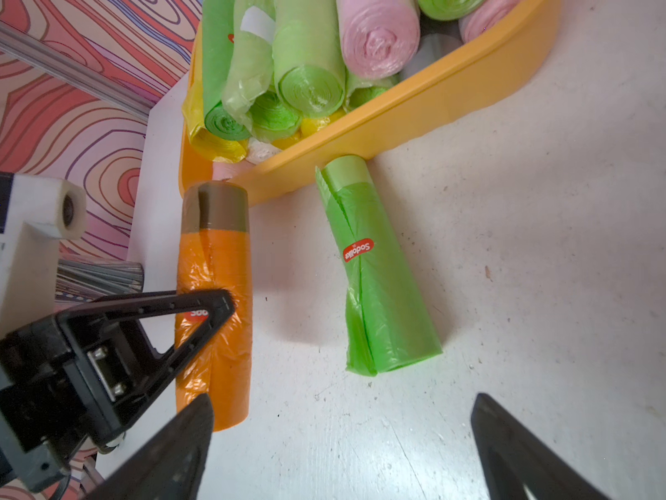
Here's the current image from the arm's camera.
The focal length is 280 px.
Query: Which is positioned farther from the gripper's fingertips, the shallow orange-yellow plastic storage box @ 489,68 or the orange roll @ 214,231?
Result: The shallow orange-yellow plastic storage box
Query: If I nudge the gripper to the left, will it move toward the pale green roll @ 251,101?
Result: Yes
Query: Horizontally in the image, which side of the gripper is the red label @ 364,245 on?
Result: Right
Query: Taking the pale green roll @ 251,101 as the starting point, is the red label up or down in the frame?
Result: Down
